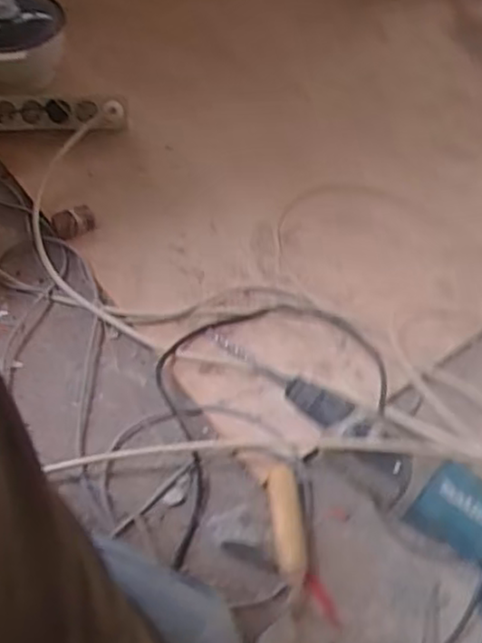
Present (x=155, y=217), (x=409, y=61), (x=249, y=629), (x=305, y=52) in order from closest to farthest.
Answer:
(x=249, y=629)
(x=155, y=217)
(x=409, y=61)
(x=305, y=52)

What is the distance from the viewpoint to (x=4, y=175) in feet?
3.61

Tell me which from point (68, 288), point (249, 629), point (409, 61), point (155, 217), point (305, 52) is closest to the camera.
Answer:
point (249, 629)

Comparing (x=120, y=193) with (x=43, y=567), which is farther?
(x=120, y=193)

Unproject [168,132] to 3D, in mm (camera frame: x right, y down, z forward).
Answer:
(-146, -380, 1385)

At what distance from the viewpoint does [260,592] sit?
2.511 feet

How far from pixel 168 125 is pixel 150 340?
638 millimetres

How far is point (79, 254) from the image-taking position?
100.0cm

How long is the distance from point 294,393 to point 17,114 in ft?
2.07

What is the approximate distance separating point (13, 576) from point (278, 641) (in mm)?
495

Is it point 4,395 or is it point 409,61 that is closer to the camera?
point 4,395

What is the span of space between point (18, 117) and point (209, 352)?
0.52 metres

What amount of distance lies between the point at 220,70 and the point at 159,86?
0.470 feet

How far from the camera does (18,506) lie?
330 millimetres

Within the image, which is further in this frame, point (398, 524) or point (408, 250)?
point (408, 250)

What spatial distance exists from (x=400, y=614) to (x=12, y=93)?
0.94 metres

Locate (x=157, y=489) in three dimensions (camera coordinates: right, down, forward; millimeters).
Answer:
(-98, 196, 822)

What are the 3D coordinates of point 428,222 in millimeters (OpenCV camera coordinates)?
(293, -156, 1108)

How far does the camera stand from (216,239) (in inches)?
41.08

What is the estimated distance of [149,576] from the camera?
20.14 inches

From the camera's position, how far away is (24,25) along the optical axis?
3.783ft

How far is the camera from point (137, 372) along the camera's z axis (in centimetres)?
90.4

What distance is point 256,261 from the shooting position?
1.02 meters
